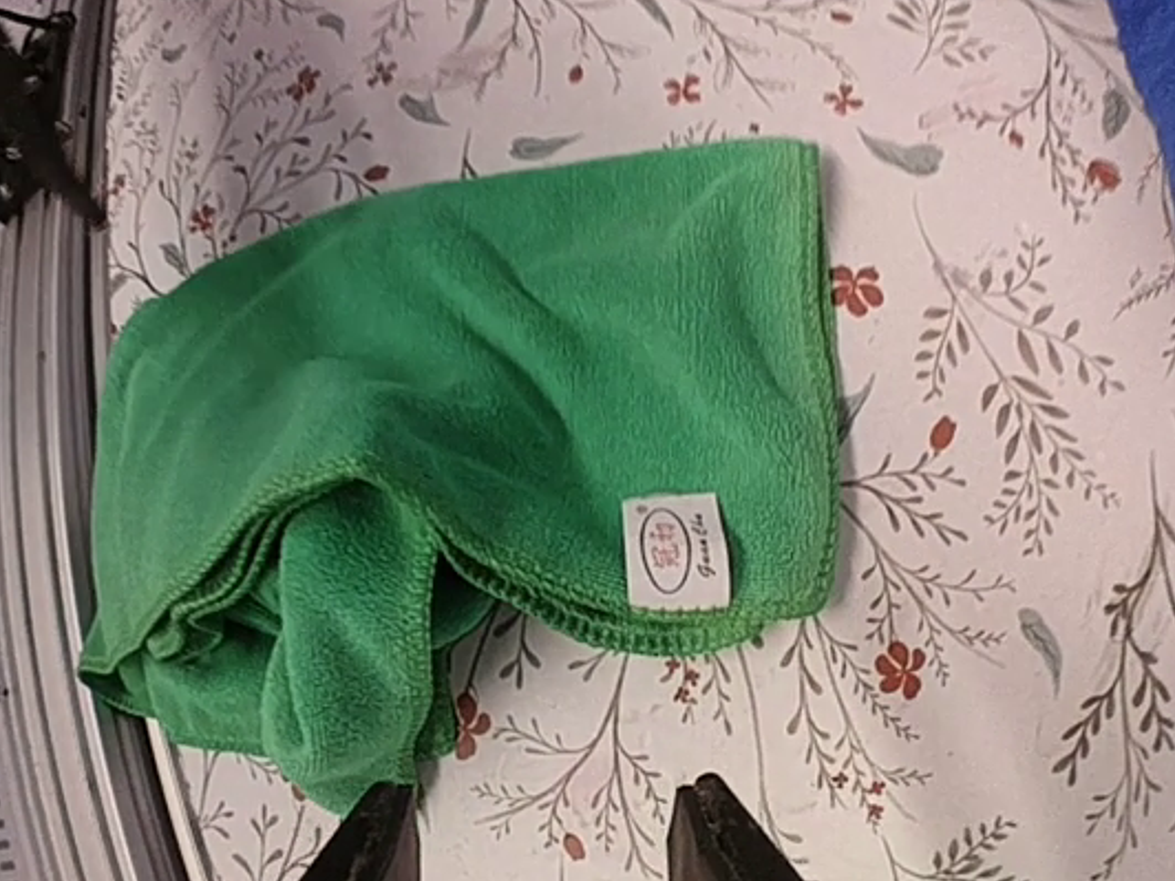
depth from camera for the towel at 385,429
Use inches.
roughly 6.8 inches

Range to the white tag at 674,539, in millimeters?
roughly 179 millimeters

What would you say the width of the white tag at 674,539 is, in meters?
roughly 0.024 meters

